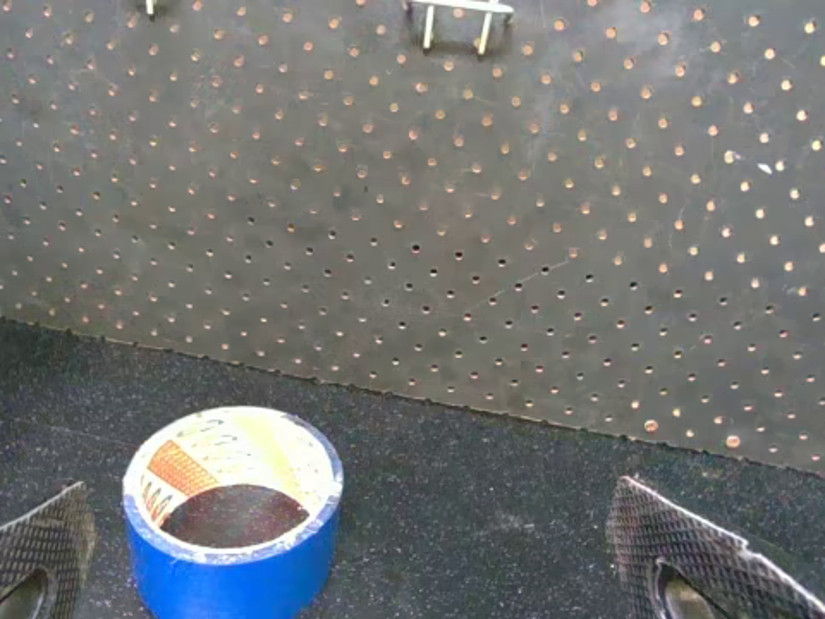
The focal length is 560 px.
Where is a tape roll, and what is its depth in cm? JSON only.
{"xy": [236, 475], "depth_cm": 28.4}
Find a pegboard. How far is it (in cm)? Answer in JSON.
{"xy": [564, 229], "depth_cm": 31.8}
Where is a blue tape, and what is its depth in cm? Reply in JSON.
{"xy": [262, 583], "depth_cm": 20.9}
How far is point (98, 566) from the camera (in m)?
0.249
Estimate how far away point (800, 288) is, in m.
0.312
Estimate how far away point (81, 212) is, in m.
0.366
